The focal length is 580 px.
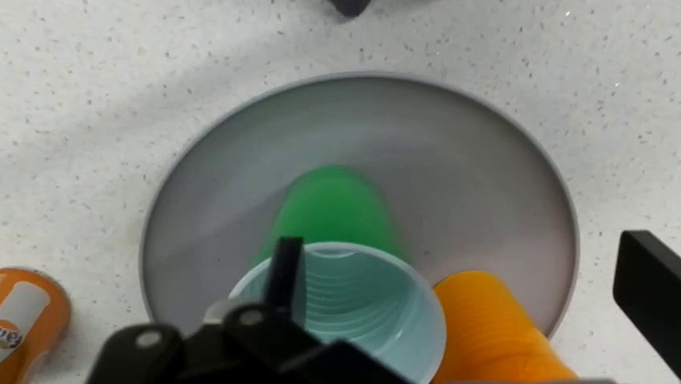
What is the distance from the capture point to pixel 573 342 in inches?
15.85

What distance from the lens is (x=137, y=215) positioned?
13.62 inches

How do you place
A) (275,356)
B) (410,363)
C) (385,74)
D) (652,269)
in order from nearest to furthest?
(275,356) → (652,269) → (410,363) → (385,74)

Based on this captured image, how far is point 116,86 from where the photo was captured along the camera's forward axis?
0.309 meters

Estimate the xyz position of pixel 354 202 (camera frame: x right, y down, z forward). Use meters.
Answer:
(0.007, 0.005, 0.275)

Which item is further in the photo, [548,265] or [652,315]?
[548,265]

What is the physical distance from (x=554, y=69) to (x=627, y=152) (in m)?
0.072

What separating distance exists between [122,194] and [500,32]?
0.229 m

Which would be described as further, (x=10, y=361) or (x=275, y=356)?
(x=10, y=361)

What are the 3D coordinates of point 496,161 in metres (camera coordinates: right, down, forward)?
(0.089, -0.017, 0.330)

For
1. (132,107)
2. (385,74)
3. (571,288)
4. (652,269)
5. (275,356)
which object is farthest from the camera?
(571,288)

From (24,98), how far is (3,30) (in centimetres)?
3.5

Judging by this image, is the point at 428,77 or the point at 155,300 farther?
the point at 155,300

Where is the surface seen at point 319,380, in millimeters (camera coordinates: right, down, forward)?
(-3, 28, 88)

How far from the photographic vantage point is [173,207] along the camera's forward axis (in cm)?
33.4

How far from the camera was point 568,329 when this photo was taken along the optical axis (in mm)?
397

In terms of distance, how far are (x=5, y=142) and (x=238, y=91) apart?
0.433 ft

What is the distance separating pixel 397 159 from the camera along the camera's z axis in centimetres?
33.0

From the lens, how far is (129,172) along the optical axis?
0.332 m

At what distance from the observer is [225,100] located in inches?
12.38

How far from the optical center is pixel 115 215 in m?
0.345

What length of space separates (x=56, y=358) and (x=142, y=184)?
15.2cm

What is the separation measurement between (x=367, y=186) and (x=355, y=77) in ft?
0.196
